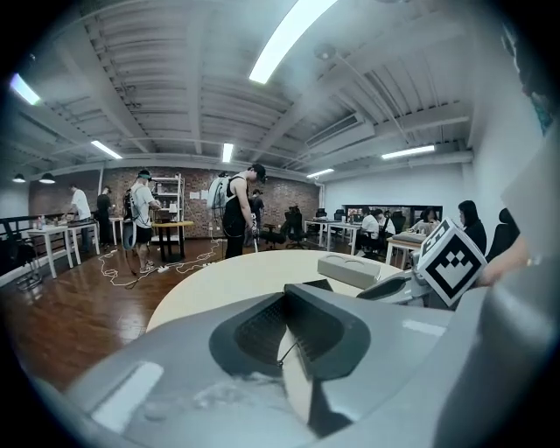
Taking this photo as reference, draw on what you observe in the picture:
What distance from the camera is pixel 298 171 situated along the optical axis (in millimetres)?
5199

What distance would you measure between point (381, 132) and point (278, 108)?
210.7cm

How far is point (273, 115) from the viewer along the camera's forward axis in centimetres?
224.1

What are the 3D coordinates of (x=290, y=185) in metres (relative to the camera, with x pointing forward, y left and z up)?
(5.402, -0.389, 1.435)

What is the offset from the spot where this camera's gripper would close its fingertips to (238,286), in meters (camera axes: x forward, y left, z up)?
(0.324, 0.163, -0.186)

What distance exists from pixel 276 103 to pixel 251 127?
98.4 centimetres

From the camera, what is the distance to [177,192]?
11.097 ft

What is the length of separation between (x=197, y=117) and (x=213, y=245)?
3.02m

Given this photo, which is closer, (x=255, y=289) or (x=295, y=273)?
(x=255, y=289)

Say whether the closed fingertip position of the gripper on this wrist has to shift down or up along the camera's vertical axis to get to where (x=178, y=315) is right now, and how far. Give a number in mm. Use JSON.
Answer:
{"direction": "down", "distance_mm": 194}

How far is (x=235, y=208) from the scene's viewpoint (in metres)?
1.45

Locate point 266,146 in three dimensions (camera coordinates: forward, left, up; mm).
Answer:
(3171, 395, 1924)

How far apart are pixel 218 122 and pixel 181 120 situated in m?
0.83

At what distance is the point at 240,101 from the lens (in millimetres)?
1821

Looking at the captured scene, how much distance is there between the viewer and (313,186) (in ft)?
19.56

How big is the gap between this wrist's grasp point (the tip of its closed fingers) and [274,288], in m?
0.38

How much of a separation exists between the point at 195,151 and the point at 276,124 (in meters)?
2.85

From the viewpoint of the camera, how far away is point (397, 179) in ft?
11.19

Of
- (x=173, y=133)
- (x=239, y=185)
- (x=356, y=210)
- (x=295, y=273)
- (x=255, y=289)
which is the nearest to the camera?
(x=255, y=289)

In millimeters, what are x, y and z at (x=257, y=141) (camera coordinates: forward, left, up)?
(3331, 666, 2202)

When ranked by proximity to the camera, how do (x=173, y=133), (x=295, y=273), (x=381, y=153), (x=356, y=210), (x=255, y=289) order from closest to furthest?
(x=255, y=289) < (x=295, y=273) < (x=173, y=133) < (x=381, y=153) < (x=356, y=210)

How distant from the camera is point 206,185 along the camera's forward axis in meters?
3.94

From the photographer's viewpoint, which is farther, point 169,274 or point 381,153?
point 381,153

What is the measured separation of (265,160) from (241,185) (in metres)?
3.74

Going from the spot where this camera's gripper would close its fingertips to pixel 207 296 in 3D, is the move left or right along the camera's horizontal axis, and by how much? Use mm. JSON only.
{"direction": "left", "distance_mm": 243}

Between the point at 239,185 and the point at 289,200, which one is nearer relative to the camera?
the point at 239,185

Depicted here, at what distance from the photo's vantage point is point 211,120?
2256 mm
